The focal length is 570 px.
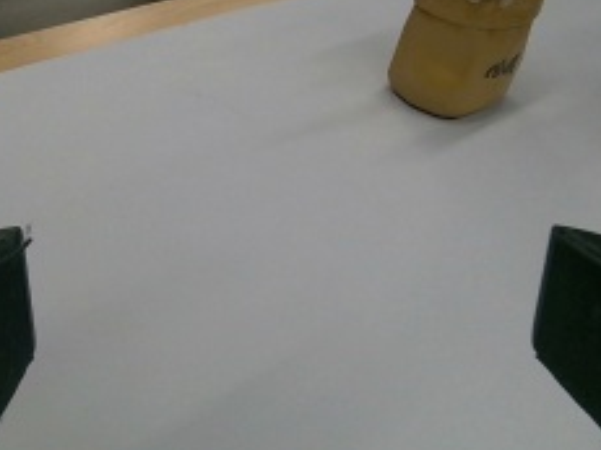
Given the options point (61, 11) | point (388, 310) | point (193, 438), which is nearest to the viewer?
point (193, 438)

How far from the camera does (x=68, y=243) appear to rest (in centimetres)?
25.7

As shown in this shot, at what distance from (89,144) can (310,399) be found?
0.643 ft

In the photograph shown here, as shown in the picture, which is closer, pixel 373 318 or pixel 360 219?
pixel 373 318

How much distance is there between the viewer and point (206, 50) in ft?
1.35

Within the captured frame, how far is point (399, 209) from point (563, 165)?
0.11 metres

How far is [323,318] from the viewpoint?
0.24 m

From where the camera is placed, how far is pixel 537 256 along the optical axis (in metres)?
0.29

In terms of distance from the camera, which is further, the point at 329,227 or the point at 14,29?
the point at 14,29

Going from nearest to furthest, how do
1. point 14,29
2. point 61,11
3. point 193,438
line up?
point 193,438 → point 14,29 → point 61,11

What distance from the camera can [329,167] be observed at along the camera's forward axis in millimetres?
322

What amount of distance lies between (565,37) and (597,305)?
1.495ft

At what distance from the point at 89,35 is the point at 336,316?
34.3cm

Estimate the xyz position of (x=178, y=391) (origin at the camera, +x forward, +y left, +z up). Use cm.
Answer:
(20.9, 4.6, -6.3)

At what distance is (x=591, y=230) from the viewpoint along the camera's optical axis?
0.31 metres

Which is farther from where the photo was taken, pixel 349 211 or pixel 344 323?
pixel 349 211

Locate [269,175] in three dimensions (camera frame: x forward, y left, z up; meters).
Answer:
(0.311, 0.018, 0.027)

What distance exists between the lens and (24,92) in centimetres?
34.7

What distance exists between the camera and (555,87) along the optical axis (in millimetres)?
417

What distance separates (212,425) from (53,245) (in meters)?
0.12

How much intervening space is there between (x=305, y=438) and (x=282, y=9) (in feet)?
1.24

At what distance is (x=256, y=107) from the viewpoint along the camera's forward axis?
1.182ft

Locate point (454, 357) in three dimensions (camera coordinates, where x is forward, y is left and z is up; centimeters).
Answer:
(23.7, -6.1, -5.3)
